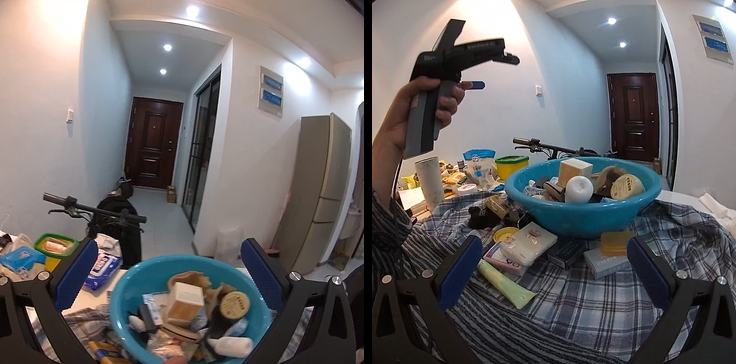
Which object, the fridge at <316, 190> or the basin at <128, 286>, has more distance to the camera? the fridge
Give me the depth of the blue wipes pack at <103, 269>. 0.40 m
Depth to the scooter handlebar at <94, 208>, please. 0.66 m
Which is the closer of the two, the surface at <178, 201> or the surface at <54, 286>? the surface at <54, 286>
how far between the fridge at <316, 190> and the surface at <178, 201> 2.54 m
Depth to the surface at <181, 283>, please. 0.32 m
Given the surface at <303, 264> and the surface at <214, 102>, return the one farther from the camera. the surface at <214, 102>
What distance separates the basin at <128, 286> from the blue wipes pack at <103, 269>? 0.14 m
